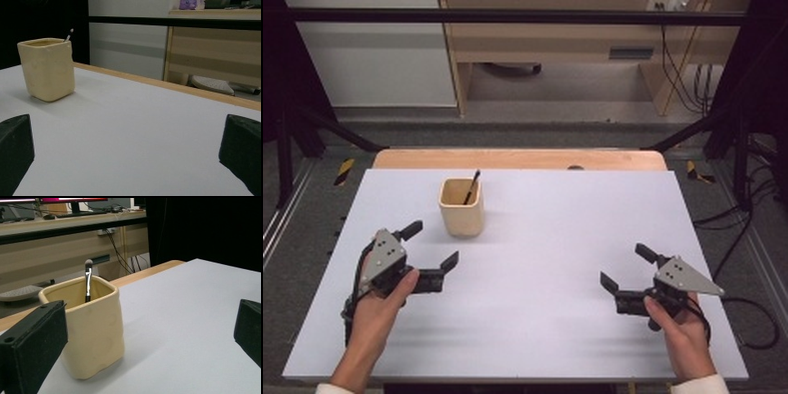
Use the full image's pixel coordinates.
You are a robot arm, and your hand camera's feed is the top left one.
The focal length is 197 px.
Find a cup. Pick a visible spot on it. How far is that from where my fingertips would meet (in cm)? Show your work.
Where the fingertips would meet: at (123, 124), depth ≈ 11.2 cm
Cup: at (47, 68), depth ≈ 35.8 cm
Ahead = object depth - fingertip depth = 35.8 - 11.2 = 24.6 cm
Right of the fingertips ≈ -11.9 cm
Down from the fingertips ≈ -8.3 cm
Distance = √(ahead² + right² + down²) = √(24.6² + (-11.9)² + (-8.3)²) = 28.6 cm
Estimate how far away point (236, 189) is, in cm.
20.4
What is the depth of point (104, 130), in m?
0.305
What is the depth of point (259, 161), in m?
0.073
